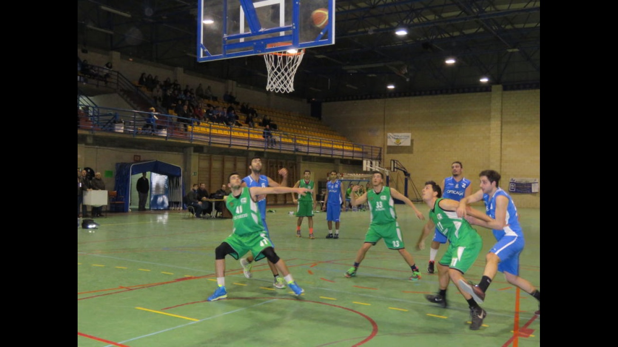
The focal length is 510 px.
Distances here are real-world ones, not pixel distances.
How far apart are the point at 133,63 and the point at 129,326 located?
1045 inches

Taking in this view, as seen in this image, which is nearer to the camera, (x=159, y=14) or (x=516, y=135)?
(x=159, y=14)

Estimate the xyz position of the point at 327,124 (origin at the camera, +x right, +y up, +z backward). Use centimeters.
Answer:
(153, 399, -4175)

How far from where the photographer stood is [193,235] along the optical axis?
14.9m

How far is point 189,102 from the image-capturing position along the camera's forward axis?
94.8 ft

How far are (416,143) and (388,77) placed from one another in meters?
5.48

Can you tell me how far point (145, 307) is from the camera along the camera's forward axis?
21.0 ft

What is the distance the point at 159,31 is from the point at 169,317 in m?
27.5

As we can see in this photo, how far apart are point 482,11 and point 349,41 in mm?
10255

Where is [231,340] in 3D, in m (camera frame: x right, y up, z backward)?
(-0.78, -1.67, -5.10)

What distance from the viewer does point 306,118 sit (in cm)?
3997

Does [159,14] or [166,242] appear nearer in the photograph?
[166,242]

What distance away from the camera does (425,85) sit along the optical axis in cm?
3788

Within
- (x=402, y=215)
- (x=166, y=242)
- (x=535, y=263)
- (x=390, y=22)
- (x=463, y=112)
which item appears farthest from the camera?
(x=463, y=112)

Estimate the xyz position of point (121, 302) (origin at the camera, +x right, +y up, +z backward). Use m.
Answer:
(-2.44, -1.68, -6.67)

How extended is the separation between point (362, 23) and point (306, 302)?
25173 mm

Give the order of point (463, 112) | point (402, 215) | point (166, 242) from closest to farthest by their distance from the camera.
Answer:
1. point (166, 242)
2. point (402, 215)
3. point (463, 112)

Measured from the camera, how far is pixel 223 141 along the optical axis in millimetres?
27438

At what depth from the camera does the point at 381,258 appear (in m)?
11.0

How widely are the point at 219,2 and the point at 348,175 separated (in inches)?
812

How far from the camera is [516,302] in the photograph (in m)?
6.99

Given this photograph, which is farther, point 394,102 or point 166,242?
point 394,102

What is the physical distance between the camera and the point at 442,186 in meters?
33.6
